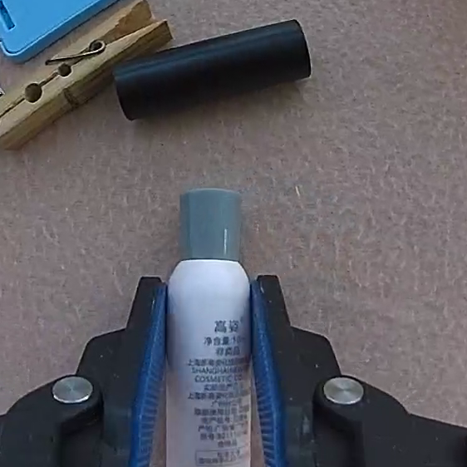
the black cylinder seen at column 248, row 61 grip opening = 15 millimetres.
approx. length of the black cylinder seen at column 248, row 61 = 51 millimetres.
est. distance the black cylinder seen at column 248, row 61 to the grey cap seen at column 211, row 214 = 41 millimetres.
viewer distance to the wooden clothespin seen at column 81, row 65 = 139 millimetres.
